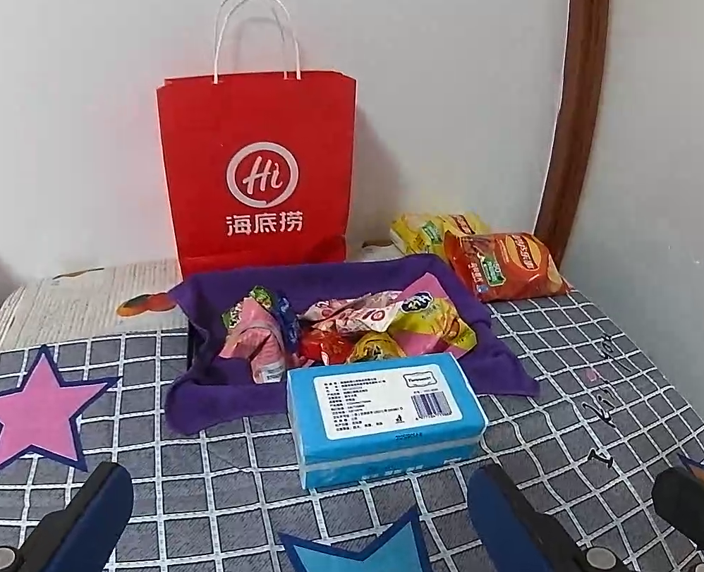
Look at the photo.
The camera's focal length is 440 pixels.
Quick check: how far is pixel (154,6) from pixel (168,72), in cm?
10cm.
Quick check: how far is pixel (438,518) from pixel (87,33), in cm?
68cm.
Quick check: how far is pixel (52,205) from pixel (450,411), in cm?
59cm.
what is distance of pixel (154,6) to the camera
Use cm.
44cm.
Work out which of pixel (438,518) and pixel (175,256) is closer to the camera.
Pixel (438,518).
